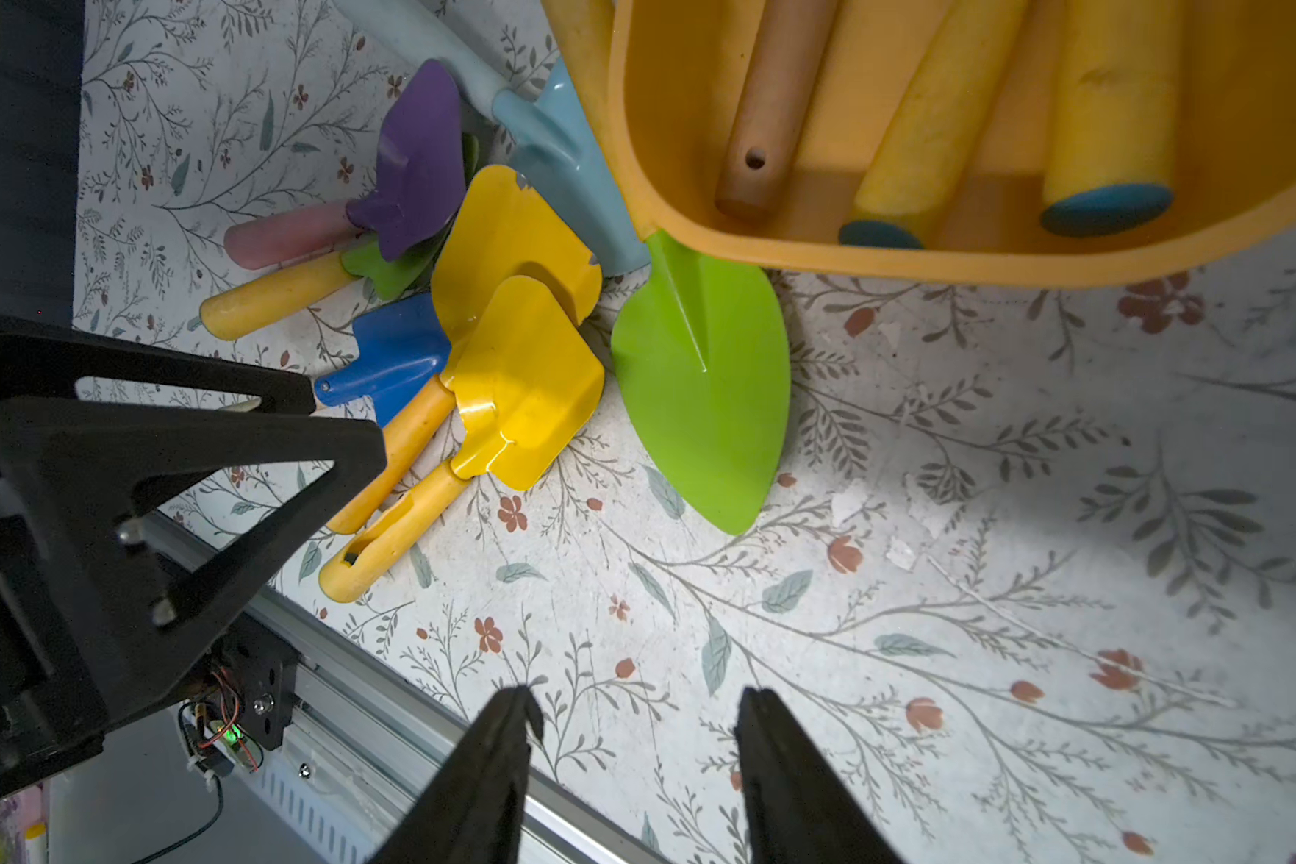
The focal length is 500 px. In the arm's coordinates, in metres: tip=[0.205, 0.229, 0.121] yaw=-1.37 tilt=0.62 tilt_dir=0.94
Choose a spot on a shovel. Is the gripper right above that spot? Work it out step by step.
Shovel: pixel (525, 369)
Spot straight below the gripper: (765, 563)
Offset right in the picture ≈ -0.107 m
Offset up in the picture ≈ 0.074 m
Picture right, in the arm's axes = (cos(yaw), sin(yaw)) = (cos(-1.37), sin(-1.37)) = (0.199, -0.980)
Picture up, in the arm's axes = (-sin(yaw), cos(yaw)) = (0.980, 0.199)
Move = offset right × picture right + offset up × picture up = -0.107 × (0.199, -0.980) + 0.074 × (0.980, 0.199) = (0.051, 0.120) m
Goal = tip + move = (0.205, 0.229) + (0.051, 0.120) = (0.256, 0.349) m
Length of the move = √(0.051² + 0.120²) = 0.130 m
Lined up (within 0.02 m)? 0.130 ≥ 0.02, so no
